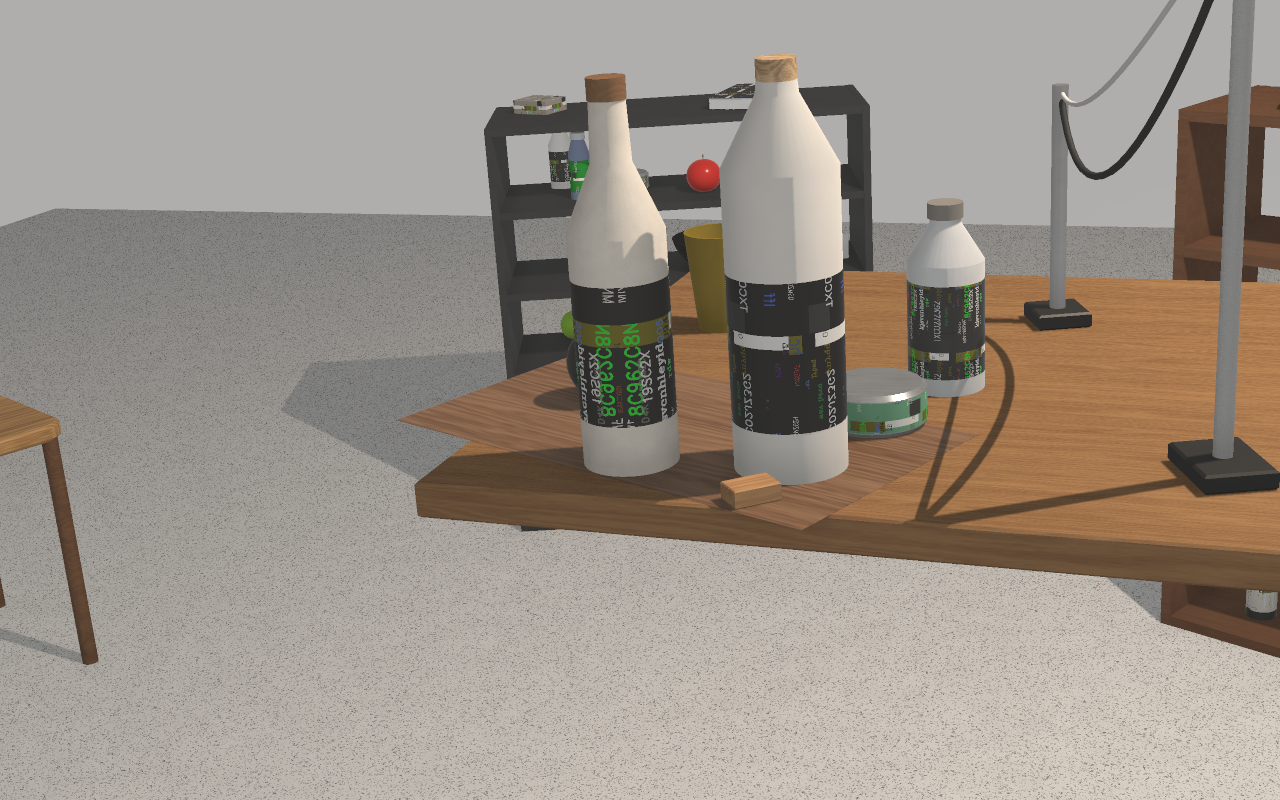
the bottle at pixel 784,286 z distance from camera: 1.22 m
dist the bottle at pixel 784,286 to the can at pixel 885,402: 0.17 m
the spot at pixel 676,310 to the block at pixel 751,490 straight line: 0.55 m
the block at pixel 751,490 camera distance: 1.23 m
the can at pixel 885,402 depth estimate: 1.34 m
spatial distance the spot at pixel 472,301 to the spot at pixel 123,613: 2.24 m
